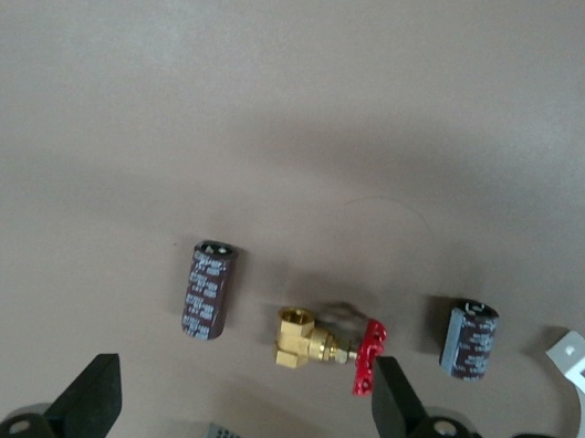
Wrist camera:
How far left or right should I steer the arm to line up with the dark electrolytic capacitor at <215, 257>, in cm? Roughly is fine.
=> 3 cm to the left
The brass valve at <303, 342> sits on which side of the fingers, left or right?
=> right
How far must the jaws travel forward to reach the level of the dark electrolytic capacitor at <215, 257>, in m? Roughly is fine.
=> 0.11 m
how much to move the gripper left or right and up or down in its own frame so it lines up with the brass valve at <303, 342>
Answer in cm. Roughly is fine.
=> 3 cm to the right, then 3 cm down
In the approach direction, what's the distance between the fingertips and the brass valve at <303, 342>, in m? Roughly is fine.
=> 0.12 m
